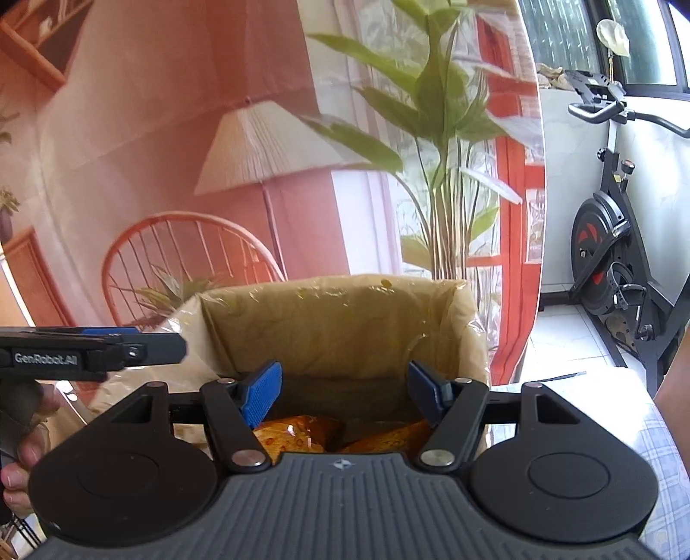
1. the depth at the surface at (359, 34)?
36.9 centimetres
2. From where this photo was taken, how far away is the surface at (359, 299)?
30.6 centimetres
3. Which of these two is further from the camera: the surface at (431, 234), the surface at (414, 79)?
the surface at (431, 234)
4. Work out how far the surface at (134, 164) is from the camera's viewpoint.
43.2 centimetres
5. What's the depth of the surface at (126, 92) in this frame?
37.1 centimetres
